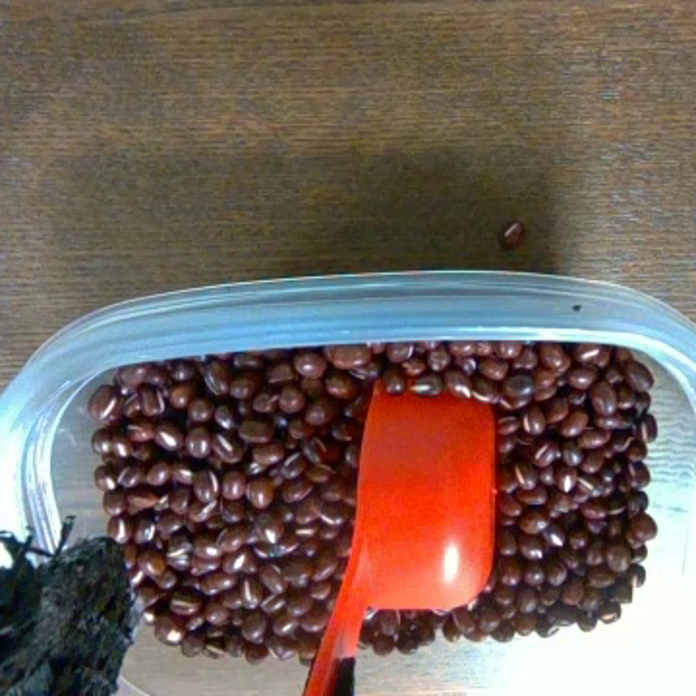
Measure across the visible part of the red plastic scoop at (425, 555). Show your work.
Actual size: about 3.3 cm
Edge pixels: (353, 539), (489, 570)
Size in the image = sqrt((489 - 353)^2 + (570 - 539)^2) = 139 px
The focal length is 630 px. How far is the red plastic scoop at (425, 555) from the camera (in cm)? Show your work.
Depth = focal length * actual size / size in the image = 630 * 3.3 / 139 = 15.0 cm
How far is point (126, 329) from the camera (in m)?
0.116
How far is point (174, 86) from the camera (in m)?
0.170
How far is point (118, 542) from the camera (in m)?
0.152
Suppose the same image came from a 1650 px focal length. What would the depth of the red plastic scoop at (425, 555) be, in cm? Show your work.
Depth = focal length * actual size / size in the image = 1650 * 3.3 / 139 = 39.2 cm
